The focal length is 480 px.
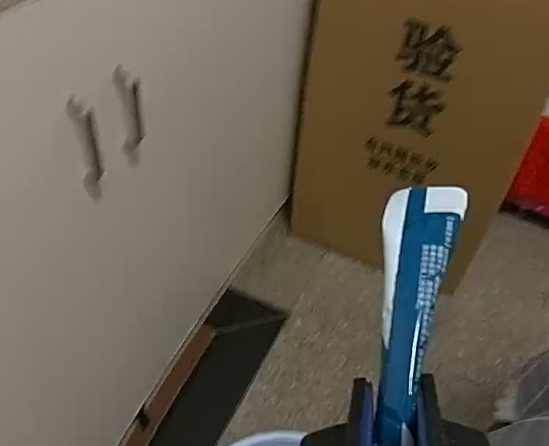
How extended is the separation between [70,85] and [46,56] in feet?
0.155

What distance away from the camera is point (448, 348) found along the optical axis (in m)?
0.951

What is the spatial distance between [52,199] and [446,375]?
812 millimetres

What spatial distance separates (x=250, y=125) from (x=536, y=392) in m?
0.609

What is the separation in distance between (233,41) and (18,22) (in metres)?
0.368

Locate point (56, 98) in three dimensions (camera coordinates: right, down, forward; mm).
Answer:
(-209, -117, 404)

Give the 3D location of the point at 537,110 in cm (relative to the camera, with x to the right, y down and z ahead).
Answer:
(43.8, -20.5, 71.3)

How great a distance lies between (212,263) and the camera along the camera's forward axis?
0.882m

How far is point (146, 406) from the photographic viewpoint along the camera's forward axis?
0.799 metres

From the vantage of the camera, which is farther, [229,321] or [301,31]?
[229,321]

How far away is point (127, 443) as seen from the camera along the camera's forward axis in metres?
0.761

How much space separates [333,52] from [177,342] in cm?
59.4

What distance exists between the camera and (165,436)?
2.638 feet

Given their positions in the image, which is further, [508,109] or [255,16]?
[508,109]

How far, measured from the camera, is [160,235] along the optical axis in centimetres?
67.3

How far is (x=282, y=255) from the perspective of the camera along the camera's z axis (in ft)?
3.696

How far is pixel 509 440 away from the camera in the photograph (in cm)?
28.6

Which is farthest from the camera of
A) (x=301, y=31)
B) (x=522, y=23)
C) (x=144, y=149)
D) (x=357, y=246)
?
(x=357, y=246)

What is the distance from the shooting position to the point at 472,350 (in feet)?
3.108

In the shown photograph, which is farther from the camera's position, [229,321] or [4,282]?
[229,321]

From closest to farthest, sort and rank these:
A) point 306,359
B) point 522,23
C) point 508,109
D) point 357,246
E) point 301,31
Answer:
point 522,23, point 508,109, point 301,31, point 306,359, point 357,246

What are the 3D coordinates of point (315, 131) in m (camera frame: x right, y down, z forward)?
(0.080, -0.186, 0.961)

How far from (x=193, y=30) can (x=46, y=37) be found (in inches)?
9.08
